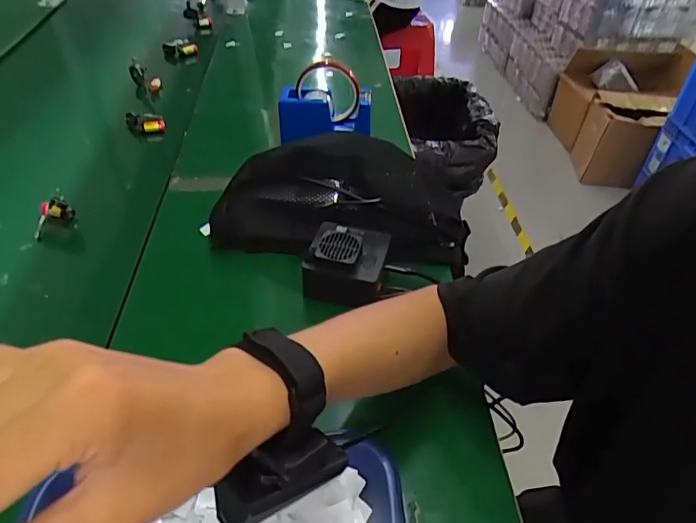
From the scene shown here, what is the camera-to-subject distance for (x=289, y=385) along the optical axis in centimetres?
23.9

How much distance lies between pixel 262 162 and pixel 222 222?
8.3 centimetres

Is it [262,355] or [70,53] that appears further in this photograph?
[70,53]

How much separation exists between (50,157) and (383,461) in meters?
1.334

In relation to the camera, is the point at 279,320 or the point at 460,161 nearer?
the point at 279,320

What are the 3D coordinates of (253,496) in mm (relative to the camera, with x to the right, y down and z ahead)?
(-46, 114, 237)

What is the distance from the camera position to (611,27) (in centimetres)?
230.3

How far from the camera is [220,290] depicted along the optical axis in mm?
605

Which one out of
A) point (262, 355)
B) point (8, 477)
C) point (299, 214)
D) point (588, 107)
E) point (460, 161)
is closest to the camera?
point (8, 477)

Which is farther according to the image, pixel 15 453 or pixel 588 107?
pixel 588 107

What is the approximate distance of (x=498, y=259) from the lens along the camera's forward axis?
2.037 metres

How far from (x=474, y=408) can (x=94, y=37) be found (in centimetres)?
122.4

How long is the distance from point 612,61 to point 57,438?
8.565ft

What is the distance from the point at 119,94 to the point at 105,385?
50.68 inches

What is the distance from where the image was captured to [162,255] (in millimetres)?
574

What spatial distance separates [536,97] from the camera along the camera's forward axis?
250.3 centimetres

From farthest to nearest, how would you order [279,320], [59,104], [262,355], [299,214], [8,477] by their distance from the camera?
[59,104], [279,320], [299,214], [262,355], [8,477]

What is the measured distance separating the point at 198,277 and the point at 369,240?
223mm

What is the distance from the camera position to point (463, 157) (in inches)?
44.66

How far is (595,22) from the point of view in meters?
2.310

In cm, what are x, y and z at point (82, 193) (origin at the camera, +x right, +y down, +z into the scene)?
(-74.5, -19.2, 137.0)

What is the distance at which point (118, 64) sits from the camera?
1203mm

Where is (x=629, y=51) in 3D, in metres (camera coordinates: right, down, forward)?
(1.289, -0.959, 2.230)
